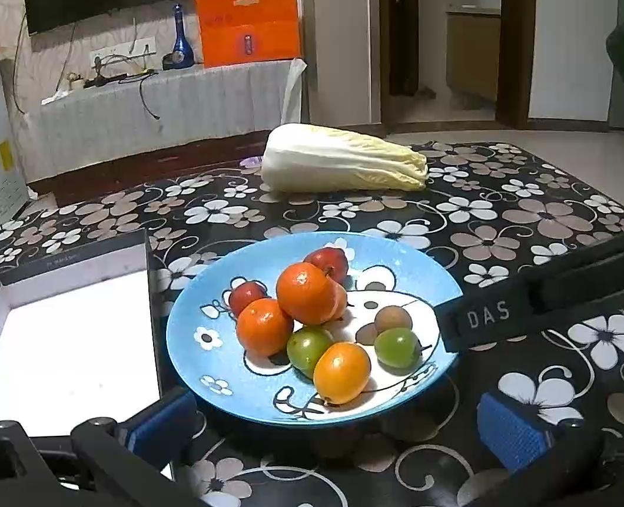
Does the gap between the lens and point [336, 269] exceed 19 cm? Answer: yes
What is the direct line distance between point [400, 139] and point [330, 290], in centimetres? Answer: 222 cm
Work out how far point [530, 435] is from the camera's viewpoint. In centimetres, please. Answer: 9 cm
Relative to the camera, is point [371, 460] farther off than point [115, 184]? Answer: no
In this photo, does point [330, 290] lie less than 20 cm from the point the shot was taken from? Answer: no
